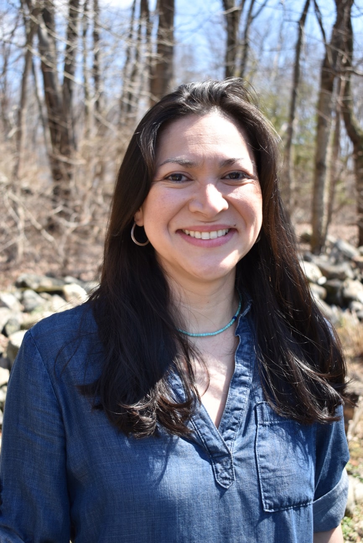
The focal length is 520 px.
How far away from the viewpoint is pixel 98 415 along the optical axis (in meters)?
1.52

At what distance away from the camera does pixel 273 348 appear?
1.85 meters

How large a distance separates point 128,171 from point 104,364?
63 cm

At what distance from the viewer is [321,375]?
6.06ft

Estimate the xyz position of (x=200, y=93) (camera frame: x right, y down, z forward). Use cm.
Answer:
(6, -59, 174)

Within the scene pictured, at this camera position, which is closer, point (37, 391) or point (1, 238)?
point (37, 391)

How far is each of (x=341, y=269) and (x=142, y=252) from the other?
22.9 ft

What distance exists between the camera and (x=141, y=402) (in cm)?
154

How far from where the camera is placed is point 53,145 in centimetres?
993

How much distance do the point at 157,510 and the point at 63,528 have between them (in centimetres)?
29

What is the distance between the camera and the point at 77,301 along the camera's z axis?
224cm

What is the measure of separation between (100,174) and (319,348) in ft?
28.4

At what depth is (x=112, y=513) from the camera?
4.76 feet

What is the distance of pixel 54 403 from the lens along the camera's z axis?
149 cm

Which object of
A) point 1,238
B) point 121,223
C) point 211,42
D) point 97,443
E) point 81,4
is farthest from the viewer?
point 211,42

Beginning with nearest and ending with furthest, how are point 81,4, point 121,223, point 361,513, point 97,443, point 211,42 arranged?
point 97,443 → point 121,223 → point 361,513 → point 81,4 → point 211,42

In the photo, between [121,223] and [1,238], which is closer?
[121,223]

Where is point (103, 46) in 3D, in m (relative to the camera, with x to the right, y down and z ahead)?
(-1.27, -3.64, 8.46)

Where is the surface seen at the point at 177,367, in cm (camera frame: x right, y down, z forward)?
(-1, 30, 166)

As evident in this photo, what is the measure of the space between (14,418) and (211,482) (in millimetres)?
594

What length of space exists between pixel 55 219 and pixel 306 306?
7.76 metres

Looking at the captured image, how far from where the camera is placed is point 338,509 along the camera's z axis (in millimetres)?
1818

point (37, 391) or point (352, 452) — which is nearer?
point (37, 391)
